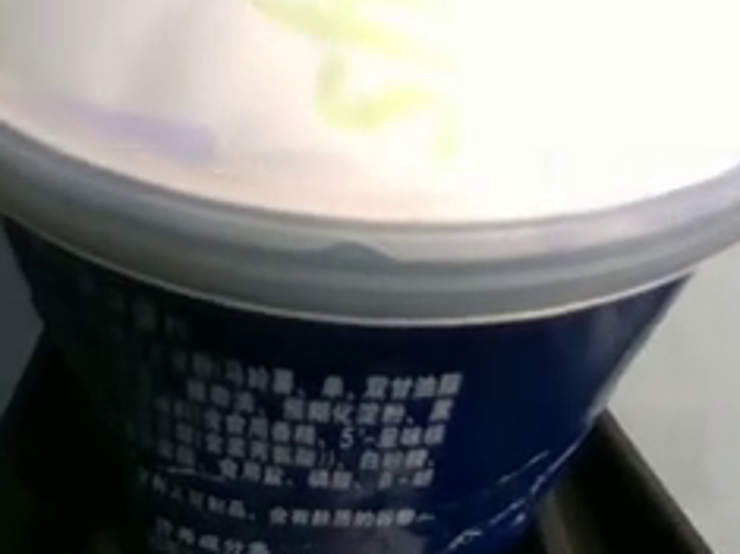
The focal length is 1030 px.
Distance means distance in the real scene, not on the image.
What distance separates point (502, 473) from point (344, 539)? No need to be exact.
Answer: 0.01 meters
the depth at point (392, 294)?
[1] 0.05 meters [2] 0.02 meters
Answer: 1
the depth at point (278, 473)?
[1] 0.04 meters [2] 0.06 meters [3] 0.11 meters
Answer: 2
